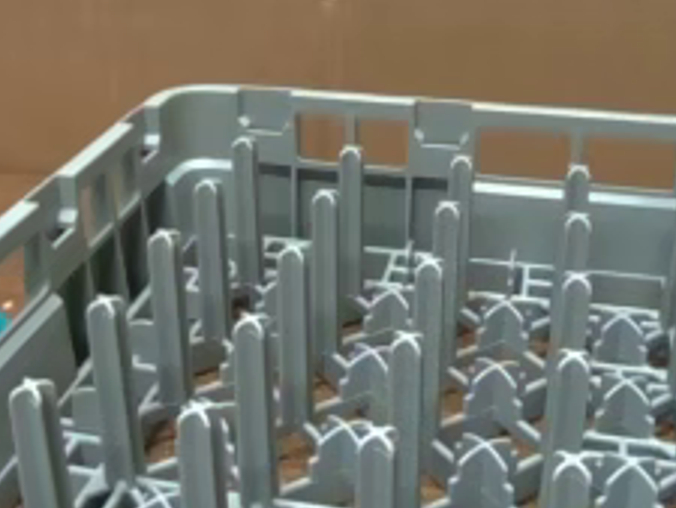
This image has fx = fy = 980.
The distance from the camera to point (356, 341) is 45 centimetres.
The distance from the camera to point (139, 34) is 62 centimetres.
The distance from the camera to point (614, 55) is 56 centimetres.
The distance from the camera to point (386, 314) is 46 centimetres.
The distance from the camera to point (4, 494) is 36 centimetres.
The distance from the camera to point (127, 392) is 36 centimetres.
